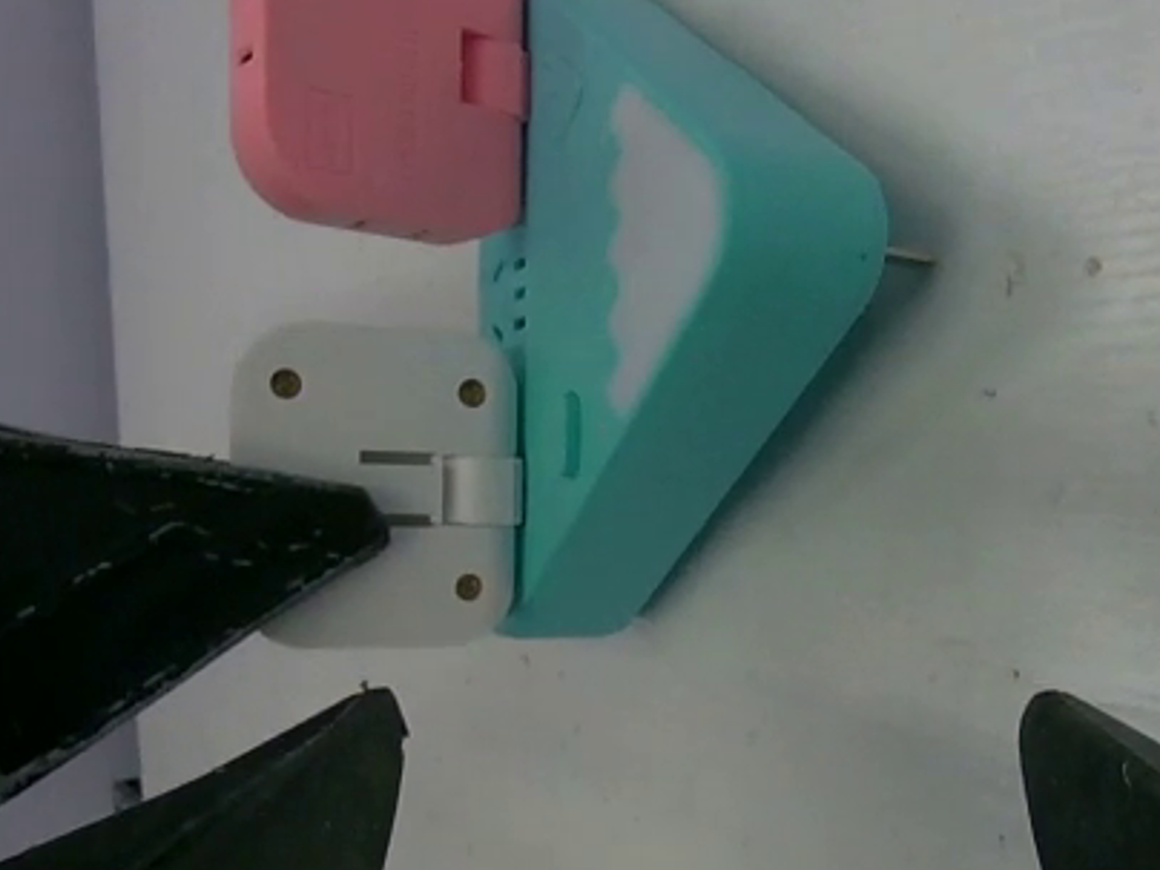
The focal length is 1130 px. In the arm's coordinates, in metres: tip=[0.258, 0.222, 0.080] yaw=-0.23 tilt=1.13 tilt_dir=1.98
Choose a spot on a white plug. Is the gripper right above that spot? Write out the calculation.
White plug: pixel (417, 391)
Going straight down, the gripper lands at: (1027, 677)
Offset right in the image ≈ -0.097 m
Offset up in the image ≈ 0.052 m
Image right, in the arm's axes = (cos(yaw), sin(yaw)) = (cos(-0.23), sin(-0.23)) = (0.974, -0.228)
Image up, in the arm's axes = (-sin(yaw), cos(yaw)) = (0.228, 0.974)
Move = offset right × image right + offset up × image up = -0.097 × (0.974, -0.228) + 0.052 × (0.228, 0.974) = (-0.083, 0.073) m
New position = tip + move = (0.258, 0.222) + (-0.083, 0.073) = (0.175, 0.295) m
Distance to move = √((-0.083)² + 0.073²) = 0.111 m
Lined up (within 0.02 m)? 0.111 ≥ 0.02, so no
